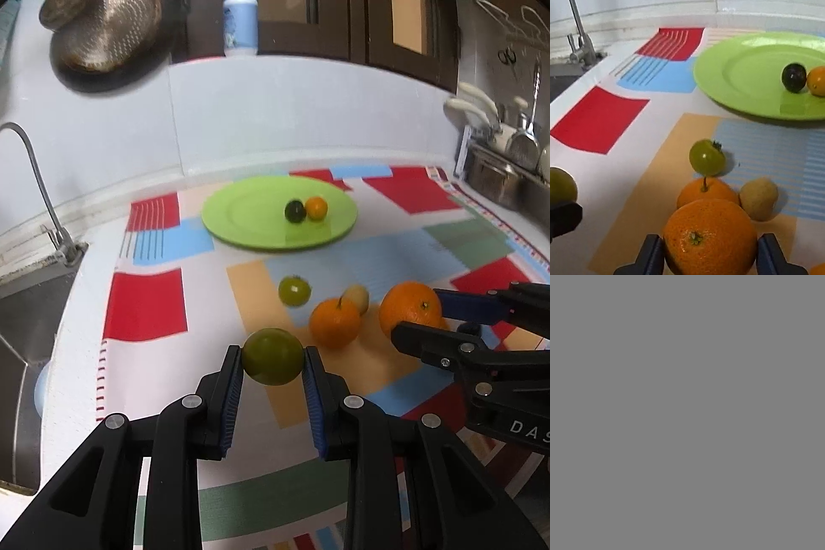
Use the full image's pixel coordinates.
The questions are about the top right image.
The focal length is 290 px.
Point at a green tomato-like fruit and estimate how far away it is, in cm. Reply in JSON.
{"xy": [707, 158], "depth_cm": 21.4}
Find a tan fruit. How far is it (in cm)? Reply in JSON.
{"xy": [758, 198], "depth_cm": 18.0}
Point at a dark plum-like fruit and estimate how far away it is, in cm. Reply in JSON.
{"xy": [794, 78], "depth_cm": 27.9}
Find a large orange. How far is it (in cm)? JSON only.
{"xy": [709, 249], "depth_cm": 10.7}
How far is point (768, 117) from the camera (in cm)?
24.8
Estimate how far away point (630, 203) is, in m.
0.216
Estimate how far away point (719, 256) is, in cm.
10.7
